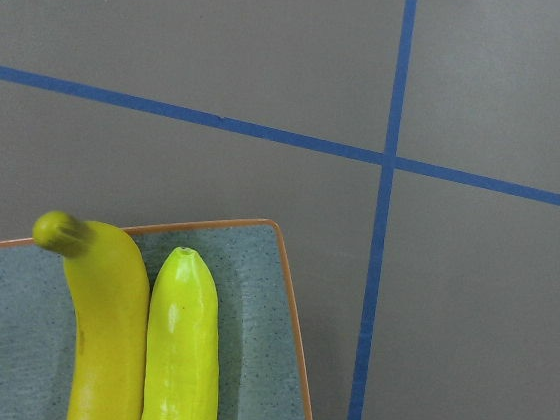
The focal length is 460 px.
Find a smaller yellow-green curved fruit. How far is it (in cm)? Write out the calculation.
Pixel: (181, 377)
Edge pixels: (146, 360), (217, 367)
Span in pixels = sqrt((217 - 146)**2 + (367 - 360)**2) = 71 px
Actual span ~ 3.7 cm
Distance = focal length * actual span / span in pixels = 460 * 3.7 / 71 = 24.0 cm
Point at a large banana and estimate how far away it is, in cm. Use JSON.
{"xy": [105, 271], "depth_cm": 23.1}
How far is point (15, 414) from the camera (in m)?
0.249
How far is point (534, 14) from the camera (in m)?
0.421
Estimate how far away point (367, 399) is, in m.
0.334
